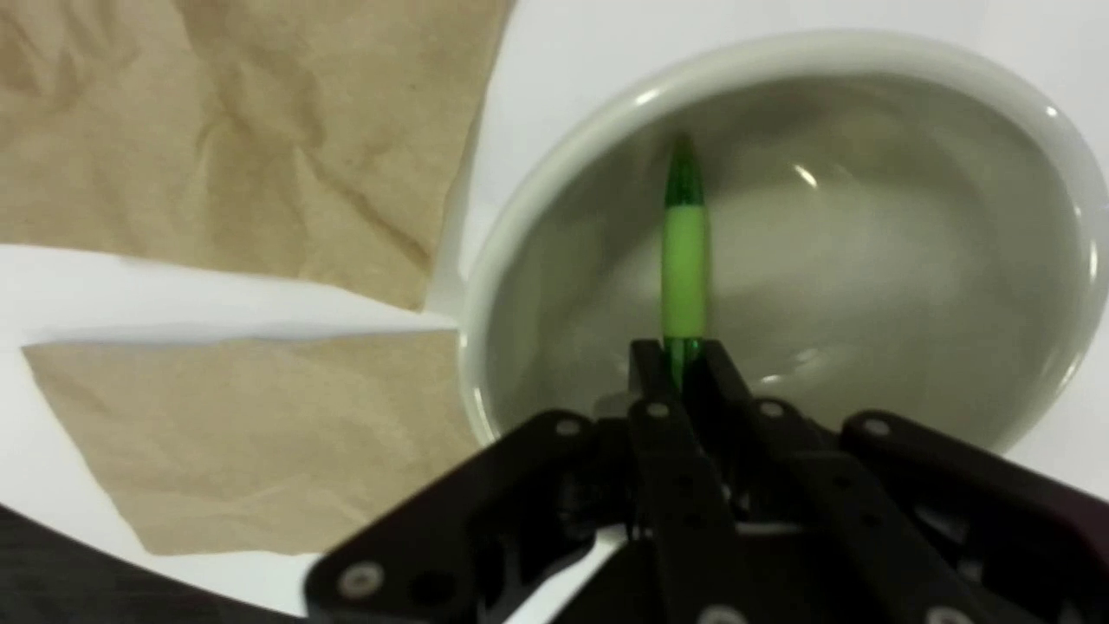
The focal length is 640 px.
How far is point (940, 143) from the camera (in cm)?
14.2
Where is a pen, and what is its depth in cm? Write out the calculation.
Position in the image: (684, 269)
Opposite edges: (685, 136), (685, 373)
Apparent size = 373 - 136 = 237 px
Actual size ~ 5.9 cm
Depth = focal length * actual size / apparent size = 640 * 5.9 / 237 = 15.9 cm
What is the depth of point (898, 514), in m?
0.090
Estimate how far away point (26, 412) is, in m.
0.214
